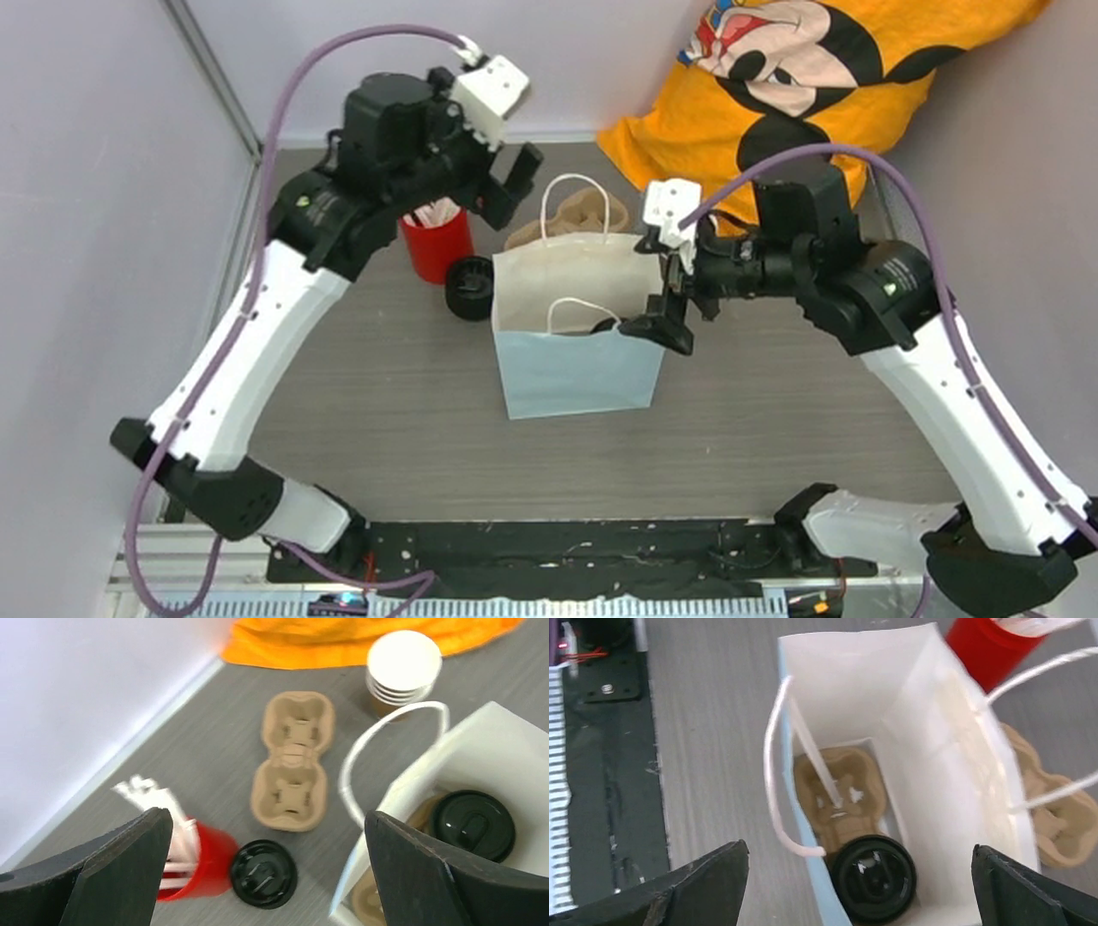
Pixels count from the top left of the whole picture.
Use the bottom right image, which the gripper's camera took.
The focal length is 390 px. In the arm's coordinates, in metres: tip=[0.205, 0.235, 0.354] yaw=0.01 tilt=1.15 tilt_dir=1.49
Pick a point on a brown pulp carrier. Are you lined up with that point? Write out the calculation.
Brown pulp carrier: at (843, 792)
Where the gripper would land if lowered straight down: (807, 892)
Gap right in the image: about 0.038 m
Gap up in the image: about 0.126 m
Image right, in the arm's axes = (cos(yaw), sin(yaw)) = (cos(0.01), sin(0.01)) = (1.000, 0.010)
Image up, in the arm's axes = (-sin(yaw), cos(yaw)) = (-0.010, 1.000)
Move = gap right * image right + gap up * image up = 0.038 * (1.000, 0.010) + 0.126 * (-0.010, 1.000) = (0.037, 0.126) m
Target = tip + move = (0.205, 0.235) + (0.037, 0.126) = (0.242, 0.361) m
Length of the move = sqrt(0.037^2 + 0.126^2) = 0.131 m
Lined up (within 0.02 m)? 0.131 >= 0.02, so no
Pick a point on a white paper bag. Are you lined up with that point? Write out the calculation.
White paper bag: at (942, 757)
Where the gripper would land if lowered straight down: (807, 892)
Gap right in the image: about 0.102 m
Gap up in the image: about 0.110 m
Image right, in the arm's axes = (cos(yaw), sin(yaw)) = (cos(0.01), sin(0.01)) = (1.000, 0.010)
Image up, in the arm's axes = (-sin(yaw), cos(yaw)) = (-0.010, 1.000)
Move = gap right * image right + gap up * image up = 0.102 * (1.000, 0.010) + 0.110 * (-0.010, 1.000) = (0.101, 0.111) m
Target = tip + move = (0.205, 0.235) + (0.101, 0.111) = (0.306, 0.346) m
Length of the move = sqrt(0.101^2 + 0.111^2) = 0.150 m
Lined up (within 0.02 m)? 0.150 >= 0.02, so no
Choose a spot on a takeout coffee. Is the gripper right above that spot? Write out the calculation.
Takeout coffee: at (873, 877)
Where the gripper would land if lowered straight down: (807, 892)
Gap right in the image: about 0.055 m
Gap up in the image: about 0.009 m
Image right, in the arm's axes = (cos(yaw), sin(yaw)) = (cos(0.01), sin(0.01)) = (1.000, 0.010)
Image up, in the arm's axes = (-sin(yaw), cos(yaw)) = (-0.010, 1.000)
Move = gap right * image right + gap up * image up = 0.055 * (1.000, 0.010) + 0.009 * (-0.010, 1.000) = (0.055, 0.010) m
Target = tip + move = (0.205, 0.235) + (0.055, 0.010) = (0.260, 0.245) m
Length of the move = sqrt(0.055^2 + 0.010^2) = 0.056 m
Lined up (within 0.02 m)? 0.056 >= 0.02, so no
